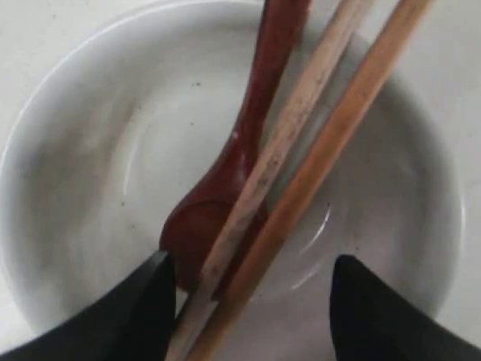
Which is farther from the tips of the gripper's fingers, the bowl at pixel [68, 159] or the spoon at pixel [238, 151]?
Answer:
The bowl.
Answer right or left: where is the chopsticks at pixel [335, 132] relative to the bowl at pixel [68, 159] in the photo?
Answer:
Right.
